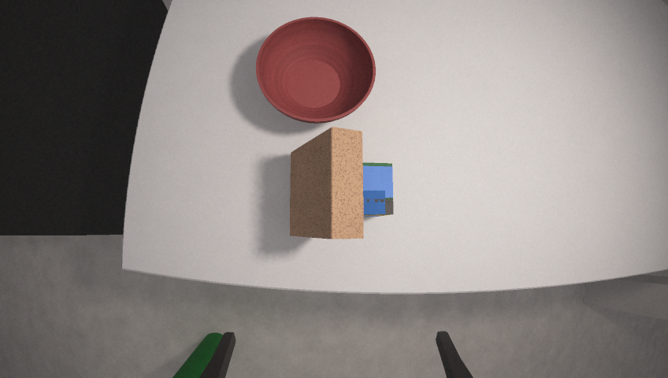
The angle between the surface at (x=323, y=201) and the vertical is 19°.
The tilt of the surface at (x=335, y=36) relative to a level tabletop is 63°.
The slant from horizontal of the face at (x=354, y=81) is 48°.
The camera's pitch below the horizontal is 80°.
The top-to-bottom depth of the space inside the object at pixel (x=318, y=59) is 4.0 centimetres.
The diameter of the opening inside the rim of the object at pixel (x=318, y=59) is 10.4 centimetres.
